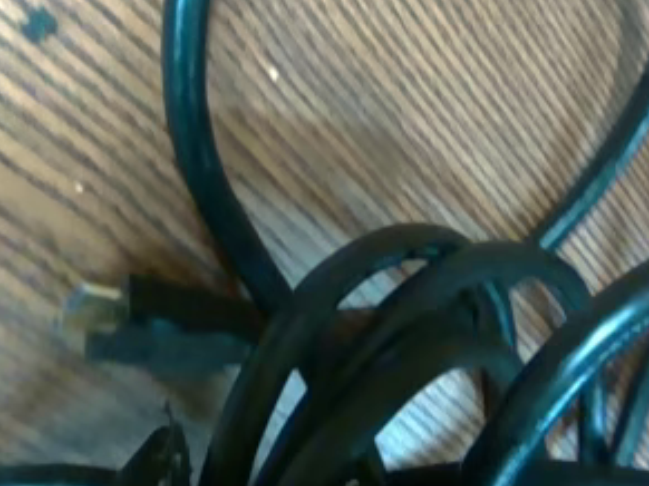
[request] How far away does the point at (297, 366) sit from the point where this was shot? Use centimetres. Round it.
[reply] 9 centimetres
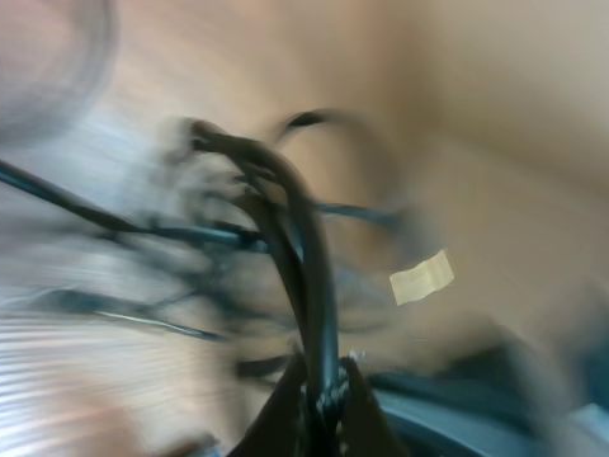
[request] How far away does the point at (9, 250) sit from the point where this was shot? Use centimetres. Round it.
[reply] 25 centimetres
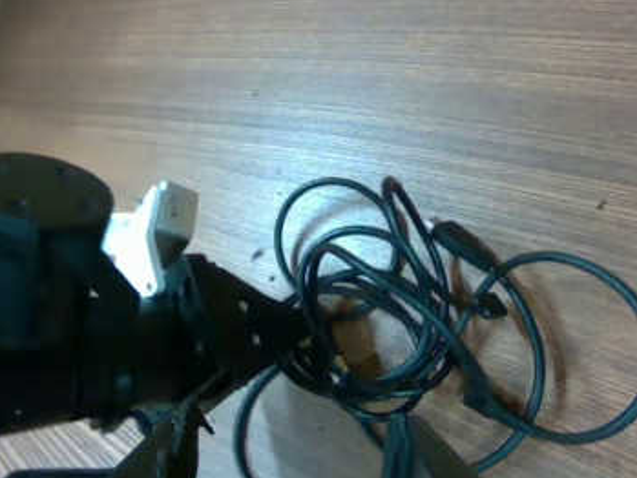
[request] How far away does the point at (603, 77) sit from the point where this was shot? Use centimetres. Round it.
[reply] 37 centimetres
